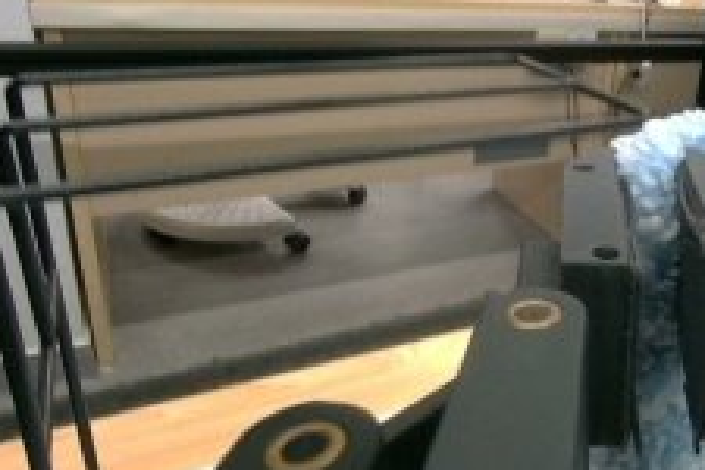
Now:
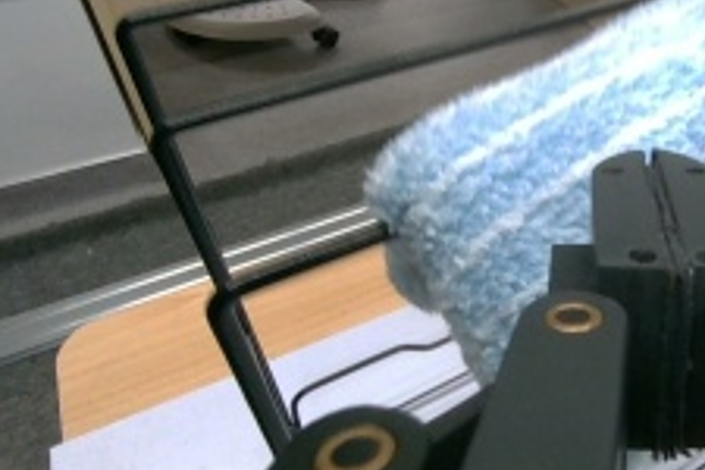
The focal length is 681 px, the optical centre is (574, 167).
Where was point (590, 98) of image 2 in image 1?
moved
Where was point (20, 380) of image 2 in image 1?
out of view
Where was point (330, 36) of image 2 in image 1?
[302, 241]
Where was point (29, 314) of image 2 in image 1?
out of view
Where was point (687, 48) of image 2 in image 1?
moved
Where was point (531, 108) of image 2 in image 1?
moved
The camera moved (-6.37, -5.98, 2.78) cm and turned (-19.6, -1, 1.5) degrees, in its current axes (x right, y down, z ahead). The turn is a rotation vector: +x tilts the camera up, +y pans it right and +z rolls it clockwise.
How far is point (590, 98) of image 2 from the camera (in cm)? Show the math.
Same point in image 1: it moved, so can't triangulate
Depth ~ 13.7 cm
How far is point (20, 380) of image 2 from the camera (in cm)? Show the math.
Same point in image 1: out of view, so can't triangulate
Depth ~ 101.7 cm
